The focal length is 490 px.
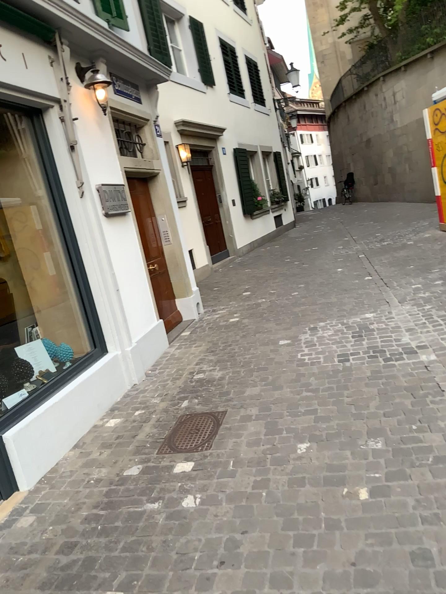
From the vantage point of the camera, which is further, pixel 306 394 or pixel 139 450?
pixel 306 394

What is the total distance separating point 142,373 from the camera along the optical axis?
4.49 m

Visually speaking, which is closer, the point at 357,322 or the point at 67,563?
the point at 67,563

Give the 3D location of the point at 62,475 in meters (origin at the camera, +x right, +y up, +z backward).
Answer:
(-0.97, -1.09, -2.98)

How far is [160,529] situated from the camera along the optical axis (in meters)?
2.30

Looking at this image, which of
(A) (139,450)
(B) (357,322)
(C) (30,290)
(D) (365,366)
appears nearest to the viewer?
(A) (139,450)

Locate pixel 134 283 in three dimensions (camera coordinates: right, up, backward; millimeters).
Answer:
(-861, 118, -4777)

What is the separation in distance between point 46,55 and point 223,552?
11.8 ft

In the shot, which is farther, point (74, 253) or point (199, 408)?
point (74, 253)

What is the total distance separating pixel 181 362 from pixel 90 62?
2.91 meters

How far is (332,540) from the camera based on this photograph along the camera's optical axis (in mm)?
2020

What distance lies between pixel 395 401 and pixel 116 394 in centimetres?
221

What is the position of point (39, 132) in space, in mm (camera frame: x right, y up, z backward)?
(-1435, 1270, -3848)

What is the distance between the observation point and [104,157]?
449 centimetres

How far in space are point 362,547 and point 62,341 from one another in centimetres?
310

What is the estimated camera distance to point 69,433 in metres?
3.38

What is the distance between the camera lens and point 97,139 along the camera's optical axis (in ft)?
14.5

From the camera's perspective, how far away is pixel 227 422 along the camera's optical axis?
3270mm

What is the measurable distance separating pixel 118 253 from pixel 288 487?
2825mm

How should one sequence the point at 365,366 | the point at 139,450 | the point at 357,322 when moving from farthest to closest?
the point at 357,322 → the point at 365,366 → the point at 139,450

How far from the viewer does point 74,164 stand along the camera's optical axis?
4117 millimetres

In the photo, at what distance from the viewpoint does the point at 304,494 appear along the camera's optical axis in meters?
2.35

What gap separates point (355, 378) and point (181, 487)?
1.56 metres
